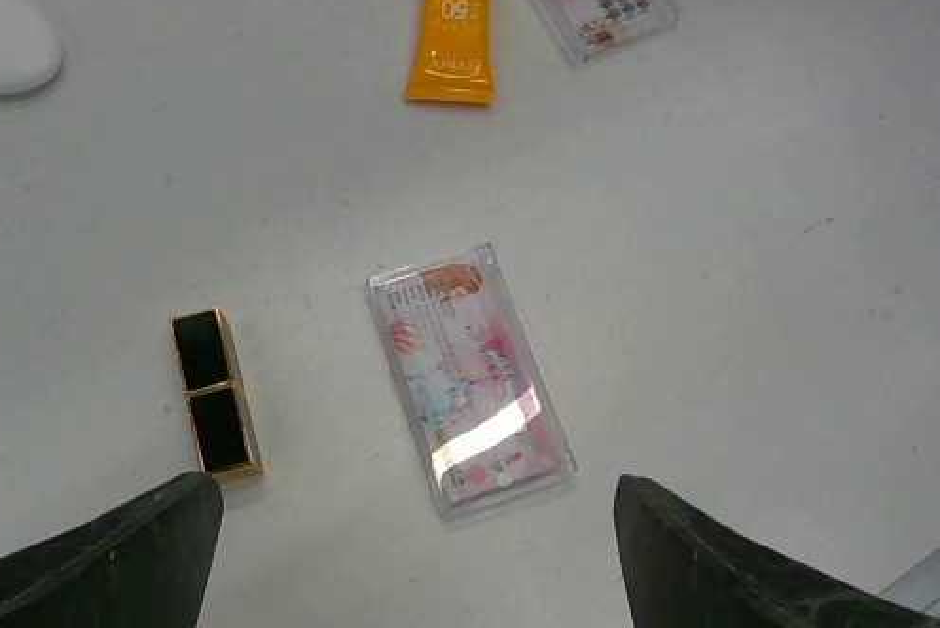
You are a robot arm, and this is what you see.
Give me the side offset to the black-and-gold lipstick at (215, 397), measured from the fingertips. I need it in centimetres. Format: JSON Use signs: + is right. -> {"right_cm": -9.3}
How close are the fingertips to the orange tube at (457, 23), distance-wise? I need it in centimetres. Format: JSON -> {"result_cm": 31.6}
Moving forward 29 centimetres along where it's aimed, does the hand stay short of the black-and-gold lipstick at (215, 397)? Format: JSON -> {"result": false}
